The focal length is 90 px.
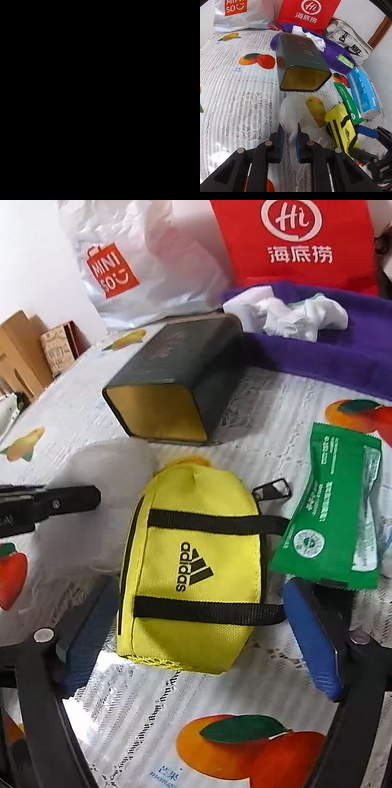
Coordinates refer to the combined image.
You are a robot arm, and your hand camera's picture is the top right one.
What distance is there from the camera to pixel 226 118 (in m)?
0.102

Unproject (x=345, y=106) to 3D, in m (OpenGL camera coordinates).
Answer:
(0.127, -0.024, -0.205)

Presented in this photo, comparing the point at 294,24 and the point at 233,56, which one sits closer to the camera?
the point at 233,56

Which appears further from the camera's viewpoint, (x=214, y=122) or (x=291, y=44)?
(x=291, y=44)

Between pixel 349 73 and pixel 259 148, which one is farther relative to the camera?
pixel 349 73

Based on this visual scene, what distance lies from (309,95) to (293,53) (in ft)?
0.286

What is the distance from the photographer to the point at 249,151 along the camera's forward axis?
2.48 inches

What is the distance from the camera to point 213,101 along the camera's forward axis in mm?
103

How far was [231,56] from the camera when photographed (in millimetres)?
160

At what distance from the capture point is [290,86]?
154mm

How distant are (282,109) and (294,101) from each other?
2.7 centimetres

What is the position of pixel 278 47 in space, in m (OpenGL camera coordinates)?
(-0.035, 0.102, -0.170)

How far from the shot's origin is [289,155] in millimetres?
108

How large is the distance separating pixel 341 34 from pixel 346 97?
0.364m

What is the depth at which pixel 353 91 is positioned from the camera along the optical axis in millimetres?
245

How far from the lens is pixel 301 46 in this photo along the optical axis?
145 mm

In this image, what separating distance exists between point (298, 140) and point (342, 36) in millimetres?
499
